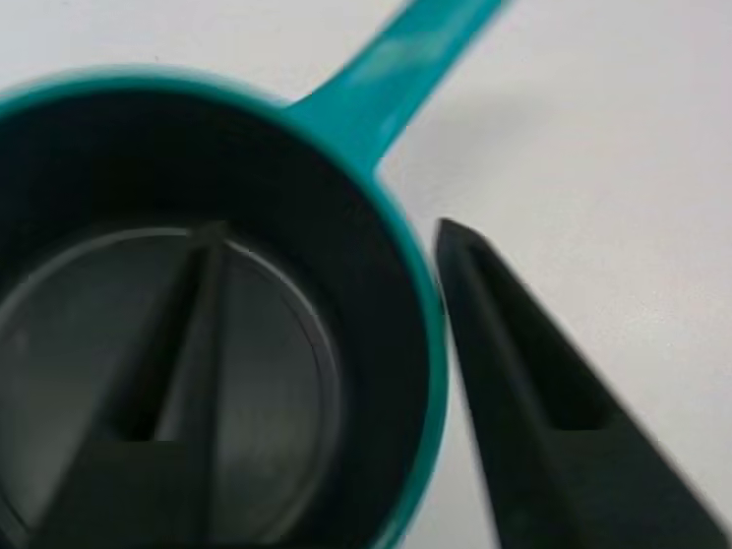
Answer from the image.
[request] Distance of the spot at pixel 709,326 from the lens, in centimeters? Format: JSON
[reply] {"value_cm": 23.7}
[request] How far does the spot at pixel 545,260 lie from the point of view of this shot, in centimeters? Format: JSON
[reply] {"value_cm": 24.0}
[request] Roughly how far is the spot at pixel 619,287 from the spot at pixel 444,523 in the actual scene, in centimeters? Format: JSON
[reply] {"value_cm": 10.2}
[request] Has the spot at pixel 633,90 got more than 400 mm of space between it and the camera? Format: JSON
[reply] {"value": false}
